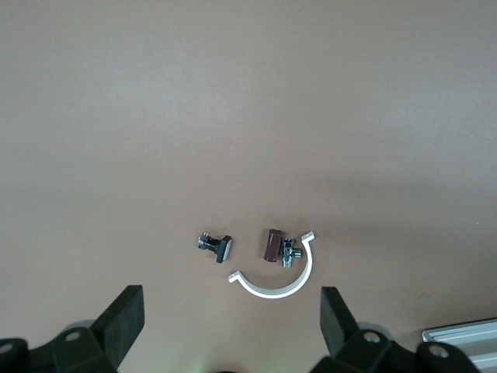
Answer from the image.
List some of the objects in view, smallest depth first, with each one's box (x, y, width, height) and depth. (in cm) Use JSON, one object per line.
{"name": "dark brown knob", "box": [264, 229, 20, 34], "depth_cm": 59.7}
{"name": "white curved handle", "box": [228, 232, 87, 67], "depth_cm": 63.0}

